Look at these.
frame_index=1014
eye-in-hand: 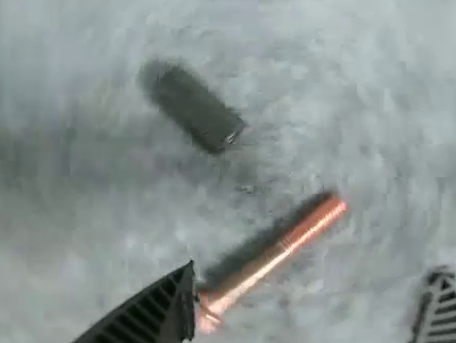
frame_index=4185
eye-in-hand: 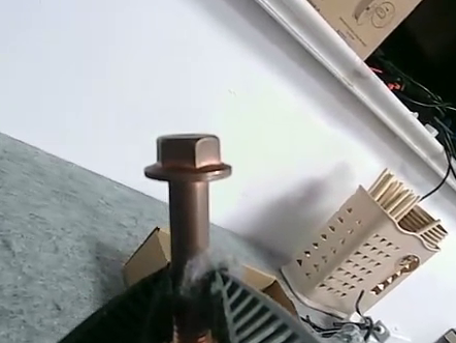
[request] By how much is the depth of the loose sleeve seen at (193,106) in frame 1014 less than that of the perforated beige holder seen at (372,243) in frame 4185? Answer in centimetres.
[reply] 40.5 centimeters
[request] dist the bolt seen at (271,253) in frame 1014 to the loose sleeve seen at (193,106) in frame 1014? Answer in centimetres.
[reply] 6.2 centimeters
